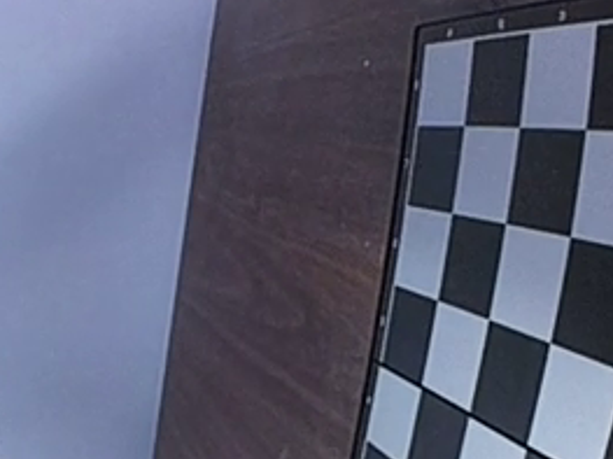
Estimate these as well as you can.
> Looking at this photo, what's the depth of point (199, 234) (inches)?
24
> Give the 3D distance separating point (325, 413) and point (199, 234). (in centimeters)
26
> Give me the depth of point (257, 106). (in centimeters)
52
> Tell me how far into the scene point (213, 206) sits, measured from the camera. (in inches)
23
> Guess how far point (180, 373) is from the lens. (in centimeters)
62
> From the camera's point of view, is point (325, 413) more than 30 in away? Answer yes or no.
No
